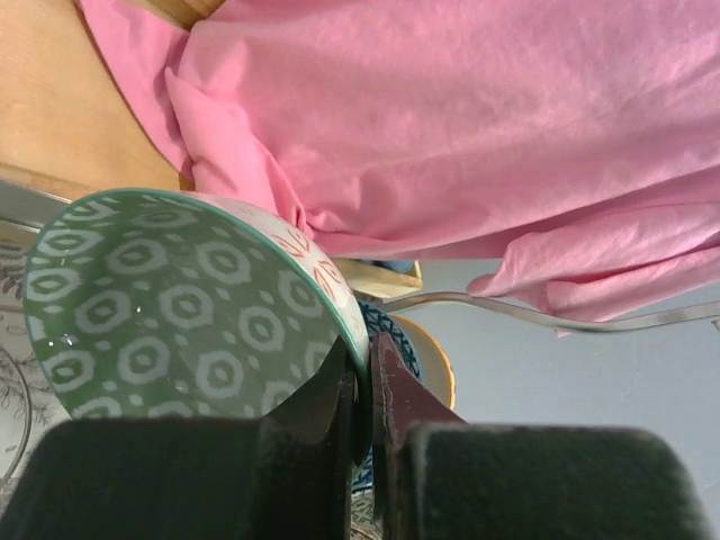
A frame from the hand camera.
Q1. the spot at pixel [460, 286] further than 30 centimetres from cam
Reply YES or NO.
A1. YES

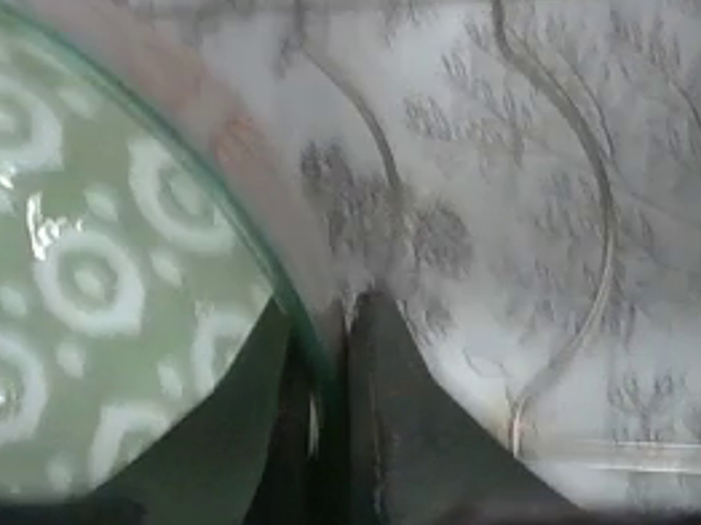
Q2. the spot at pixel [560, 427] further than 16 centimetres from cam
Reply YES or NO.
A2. YES

